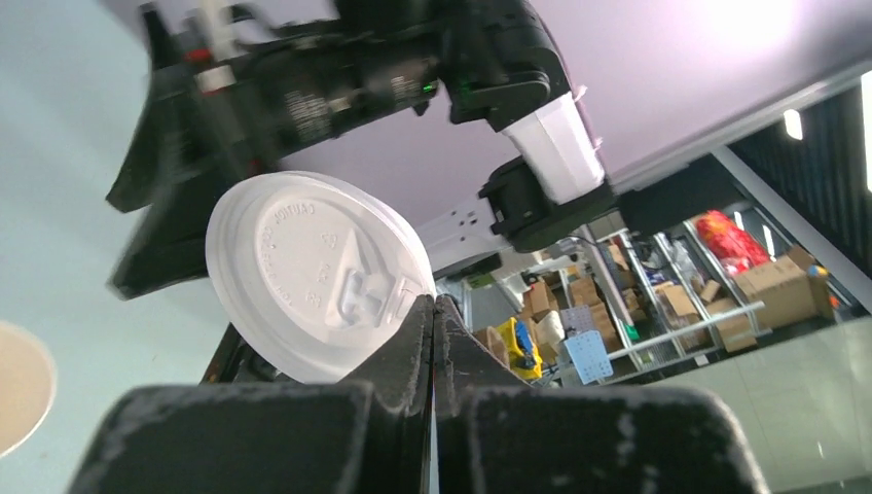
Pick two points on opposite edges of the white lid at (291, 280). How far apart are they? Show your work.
Actual size ≈ 8.0 cm
Edge pixels: (238, 331), (376, 200)
Apparent size = √((376 − 238)² + (331 − 200)²) = 190 px
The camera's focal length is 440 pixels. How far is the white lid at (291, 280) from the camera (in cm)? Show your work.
Depth = focal length × actual size / apparent size = 440 × 8.0 / 190 = 18.5 cm
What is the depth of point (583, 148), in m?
0.385
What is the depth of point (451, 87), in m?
0.262
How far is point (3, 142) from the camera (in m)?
0.421
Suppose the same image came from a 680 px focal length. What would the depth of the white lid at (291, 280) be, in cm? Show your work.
Depth = focal length × actual size / apparent size = 680 × 8.0 / 190 = 28.6 cm
